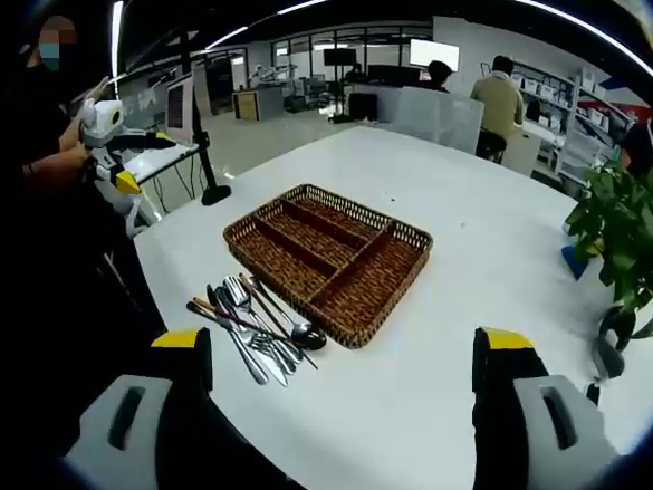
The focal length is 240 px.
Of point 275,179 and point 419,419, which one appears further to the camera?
point 275,179

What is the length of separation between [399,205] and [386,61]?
5428mm

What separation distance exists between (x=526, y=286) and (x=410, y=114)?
1.003 m

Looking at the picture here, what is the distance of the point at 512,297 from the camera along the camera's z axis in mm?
370

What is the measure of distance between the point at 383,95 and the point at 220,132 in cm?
329.2

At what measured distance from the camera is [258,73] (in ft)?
14.650

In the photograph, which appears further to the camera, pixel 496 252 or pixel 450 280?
pixel 496 252

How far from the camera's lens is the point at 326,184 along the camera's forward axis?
0.679 m

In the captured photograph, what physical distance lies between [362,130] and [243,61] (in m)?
6.126

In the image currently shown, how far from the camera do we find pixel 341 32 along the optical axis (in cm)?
397.3

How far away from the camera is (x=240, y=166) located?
104.23 inches

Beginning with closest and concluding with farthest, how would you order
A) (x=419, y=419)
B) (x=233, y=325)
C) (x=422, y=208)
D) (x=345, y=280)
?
(x=419, y=419) < (x=233, y=325) < (x=345, y=280) < (x=422, y=208)

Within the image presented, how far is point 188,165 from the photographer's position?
2909mm

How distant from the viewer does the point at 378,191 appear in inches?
25.42

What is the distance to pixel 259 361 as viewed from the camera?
0.303 meters

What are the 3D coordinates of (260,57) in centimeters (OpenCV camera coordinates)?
(-187.2, -504.0, 472.9)

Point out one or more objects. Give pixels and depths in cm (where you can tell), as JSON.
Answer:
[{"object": "potted green plant", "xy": [626, 233]}, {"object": "black stand", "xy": [207, 166], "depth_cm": 83.0}, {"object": "brown wicker tray", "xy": [415, 237], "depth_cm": 45.1}, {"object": "white table", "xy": [470, 205], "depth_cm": 59.7}]

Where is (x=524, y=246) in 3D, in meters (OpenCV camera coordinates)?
(0.530, 0.012, 0.472)
